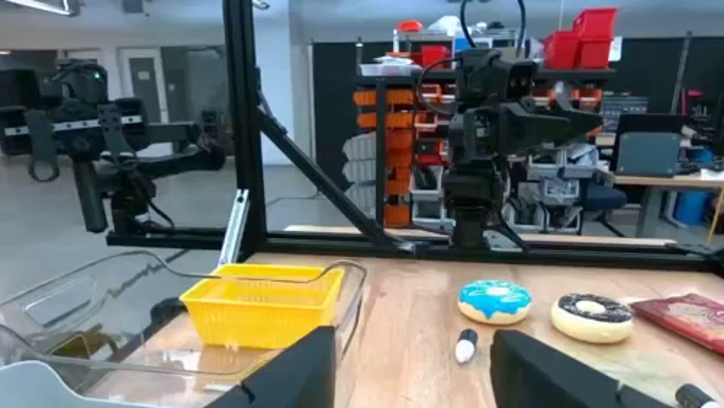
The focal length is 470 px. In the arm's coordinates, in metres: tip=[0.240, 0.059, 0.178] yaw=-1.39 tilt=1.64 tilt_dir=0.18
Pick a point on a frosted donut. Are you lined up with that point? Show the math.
Frosted donut: pixel (495, 302)
Going straight down, the gripper lands: below the picture
Gap right in the picture ~ 0.135 m
Gap up in the picture ~ 0.400 m
Picture right, in the arm's axes = (cos(yaw), sin(yaw)) = (cos(-1.39), sin(-1.39)) = (0.180, -0.984)
Picture up, in the arm's axes = (-sin(yaw), cos(yaw)) = (0.984, 0.180)
Move = gap right * picture right + gap up * picture up = 0.135 * (0.180, -0.984) + 0.400 * (0.984, 0.180) = (0.418, -0.061) m
Target = tip + move = (0.240, 0.059) + (0.418, -0.061) = (0.658, -0.002) m
Length of the move = sqrt(0.418**2 + (-0.061)**2) = 0.422 m
Lined up (within 0.02 m)? 0.422 >= 0.02, so no
